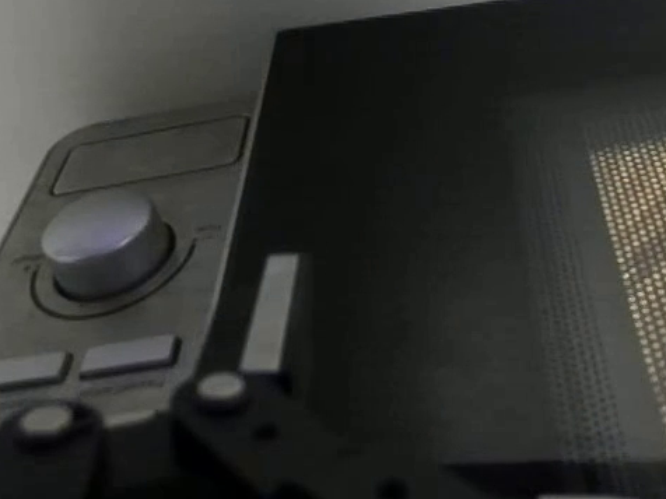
Query: For a two-finger grasp, how wide is the round knob near [104, 239]? Use cm.
Result: Approx. 2.9 centimeters
